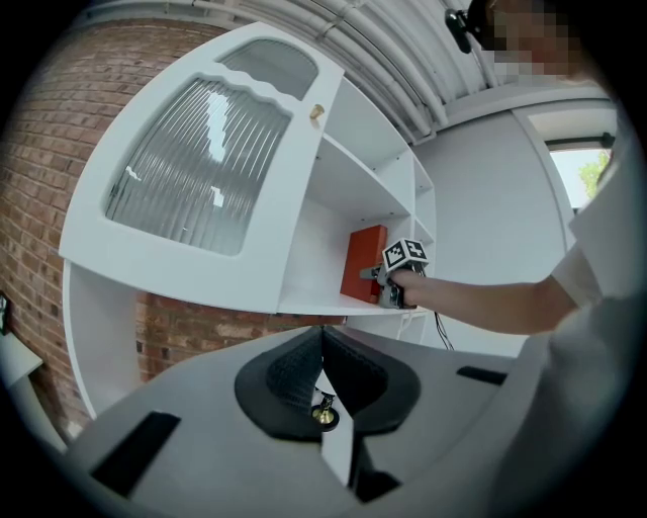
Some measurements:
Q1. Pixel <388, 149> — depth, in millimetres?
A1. 537 mm

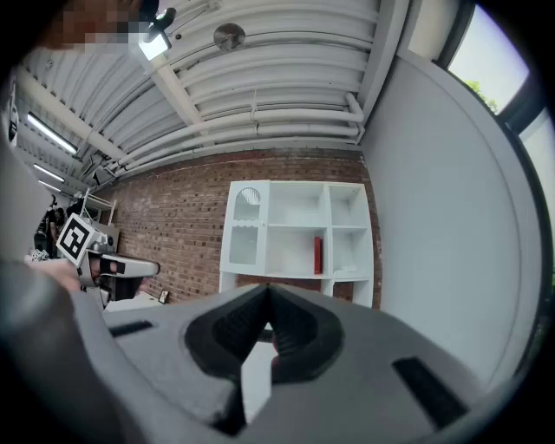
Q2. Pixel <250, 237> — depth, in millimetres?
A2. 825 mm

